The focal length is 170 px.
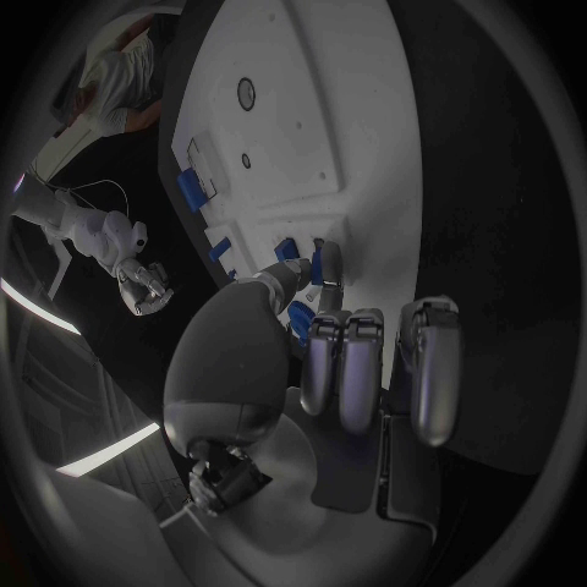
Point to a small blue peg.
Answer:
[317, 265]

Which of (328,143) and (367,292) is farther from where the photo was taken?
(367,292)

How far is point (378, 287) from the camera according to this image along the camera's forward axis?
5.02 inches

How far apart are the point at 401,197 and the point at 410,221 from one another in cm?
1.3

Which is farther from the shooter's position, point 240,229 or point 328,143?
point 240,229

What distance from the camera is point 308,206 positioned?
0.425 feet

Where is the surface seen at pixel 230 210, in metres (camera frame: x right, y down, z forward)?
(-0.097, -0.100, 0.223)

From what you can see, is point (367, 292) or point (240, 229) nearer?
point (367, 292)

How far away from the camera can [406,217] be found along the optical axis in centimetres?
8.3

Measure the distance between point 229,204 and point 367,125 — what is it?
20.3 centimetres

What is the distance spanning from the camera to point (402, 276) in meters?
0.106

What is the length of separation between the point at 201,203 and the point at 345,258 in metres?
0.257

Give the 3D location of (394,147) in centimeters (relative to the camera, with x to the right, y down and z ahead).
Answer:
(5.2, -6.3, 6.7)

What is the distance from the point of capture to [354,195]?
9.9cm

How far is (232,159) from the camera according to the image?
142 millimetres

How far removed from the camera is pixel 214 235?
29.4 cm

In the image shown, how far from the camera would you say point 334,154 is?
0.284 ft

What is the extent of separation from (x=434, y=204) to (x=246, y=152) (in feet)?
0.488
